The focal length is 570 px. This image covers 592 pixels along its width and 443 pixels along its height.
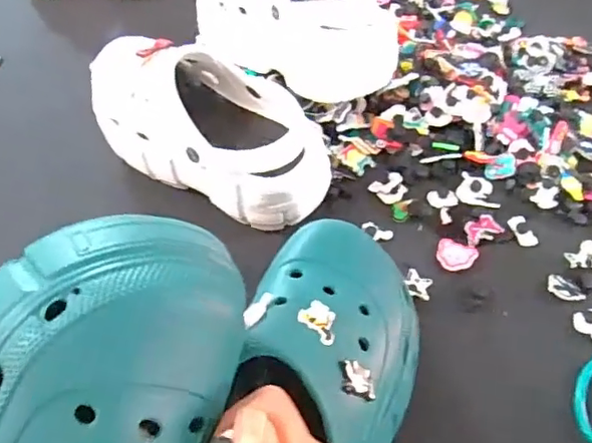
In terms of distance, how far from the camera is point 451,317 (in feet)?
1.458

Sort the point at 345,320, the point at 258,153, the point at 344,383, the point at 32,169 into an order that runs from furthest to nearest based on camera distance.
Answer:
1. the point at 32,169
2. the point at 258,153
3. the point at 345,320
4. the point at 344,383

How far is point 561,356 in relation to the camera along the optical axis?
1.362 ft

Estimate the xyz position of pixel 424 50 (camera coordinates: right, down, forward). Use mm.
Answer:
(141, -187, 628)

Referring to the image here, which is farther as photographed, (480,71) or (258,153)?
(480,71)

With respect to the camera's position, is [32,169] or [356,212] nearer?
[356,212]

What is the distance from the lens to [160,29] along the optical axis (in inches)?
31.17

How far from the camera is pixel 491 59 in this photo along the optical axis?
0.627m

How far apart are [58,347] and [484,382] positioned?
310 millimetres

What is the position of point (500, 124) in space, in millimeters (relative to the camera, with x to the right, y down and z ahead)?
(198, -94, 557)

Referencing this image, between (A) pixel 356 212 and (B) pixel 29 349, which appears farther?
(A) pixel 356 212

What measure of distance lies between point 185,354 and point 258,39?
1.347 ft

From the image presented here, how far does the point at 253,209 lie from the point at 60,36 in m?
0.459

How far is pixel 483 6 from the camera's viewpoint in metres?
0.731

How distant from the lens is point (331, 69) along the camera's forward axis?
0.530 metres

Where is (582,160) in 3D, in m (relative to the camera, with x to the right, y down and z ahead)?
(0.277, -0.059, 0.555)

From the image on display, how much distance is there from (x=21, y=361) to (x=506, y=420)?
322 mm

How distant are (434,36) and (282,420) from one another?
0.548m

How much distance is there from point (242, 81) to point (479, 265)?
0.822ft

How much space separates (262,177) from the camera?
45.7cm

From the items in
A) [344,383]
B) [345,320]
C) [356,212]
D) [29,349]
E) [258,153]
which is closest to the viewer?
[29,349]

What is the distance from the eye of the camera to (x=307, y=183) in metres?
0.478

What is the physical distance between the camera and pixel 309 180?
479 mm
